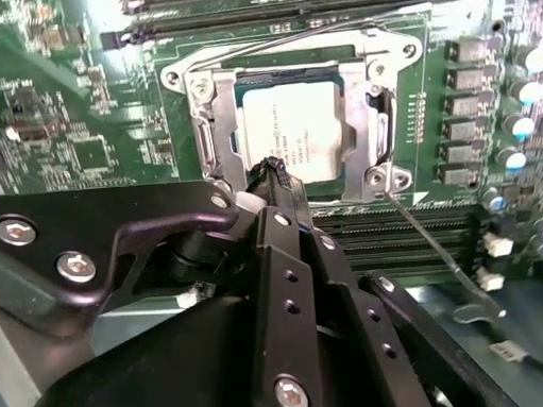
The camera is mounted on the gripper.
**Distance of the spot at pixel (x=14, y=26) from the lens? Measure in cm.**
16.4 cm from the camera.

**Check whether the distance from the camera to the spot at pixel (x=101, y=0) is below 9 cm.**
Nope

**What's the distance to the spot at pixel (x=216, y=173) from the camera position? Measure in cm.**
It's about 18.9 cm away.

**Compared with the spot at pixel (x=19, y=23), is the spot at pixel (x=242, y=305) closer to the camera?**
Yep

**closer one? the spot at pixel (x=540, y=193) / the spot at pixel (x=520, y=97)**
Going with the spot at pixel (x=520, y=97).

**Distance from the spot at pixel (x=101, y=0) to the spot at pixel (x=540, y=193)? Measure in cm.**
That's roughly 20.6 cm.

